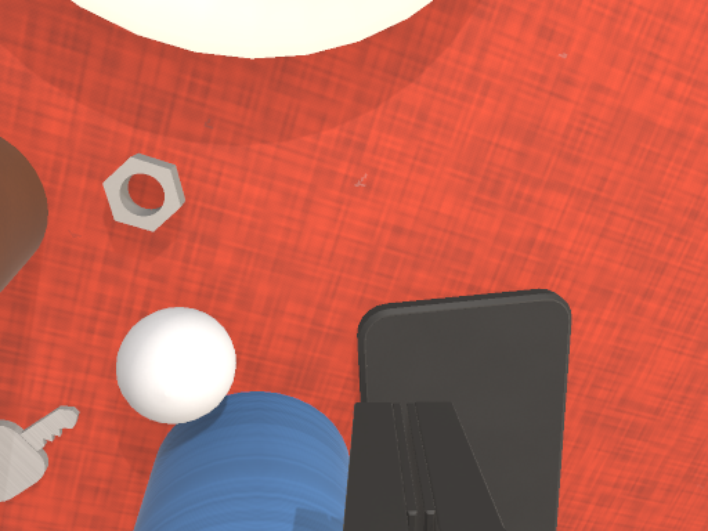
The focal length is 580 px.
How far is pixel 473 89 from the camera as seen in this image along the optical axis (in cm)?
18.0

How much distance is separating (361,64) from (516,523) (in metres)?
0.179

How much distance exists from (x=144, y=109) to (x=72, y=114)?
0.020m

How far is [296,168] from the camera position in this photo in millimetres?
180

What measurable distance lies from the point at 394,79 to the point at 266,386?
0.111m

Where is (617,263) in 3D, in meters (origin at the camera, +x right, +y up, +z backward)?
(0.094, 0.001, -0.206)

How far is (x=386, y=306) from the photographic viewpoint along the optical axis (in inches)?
7.63

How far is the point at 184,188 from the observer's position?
0.177 metres

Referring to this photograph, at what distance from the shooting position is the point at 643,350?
0.716 ft

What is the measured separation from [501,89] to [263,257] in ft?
0.303

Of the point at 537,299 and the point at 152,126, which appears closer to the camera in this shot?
the point at 152,126

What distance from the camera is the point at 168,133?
0.172m

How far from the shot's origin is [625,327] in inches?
8.43

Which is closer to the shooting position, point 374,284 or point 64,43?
point 64,43

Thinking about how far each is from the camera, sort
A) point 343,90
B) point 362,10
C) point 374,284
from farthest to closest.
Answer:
point 374,284
point 343,90
point 362,10

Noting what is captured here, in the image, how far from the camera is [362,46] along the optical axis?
0.565ft

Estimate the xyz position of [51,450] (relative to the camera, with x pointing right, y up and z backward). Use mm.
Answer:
(-103, -63, -197)
